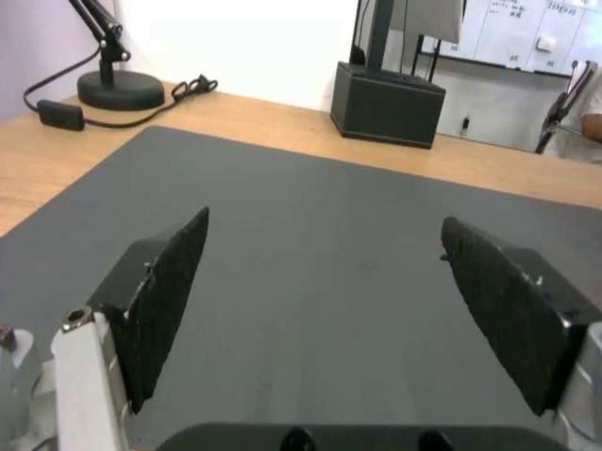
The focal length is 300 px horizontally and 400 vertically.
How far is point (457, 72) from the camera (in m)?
2.817
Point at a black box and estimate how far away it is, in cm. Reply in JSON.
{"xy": [379, 105], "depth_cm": 59.9}
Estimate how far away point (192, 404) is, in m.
0.185
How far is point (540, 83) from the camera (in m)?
2.834
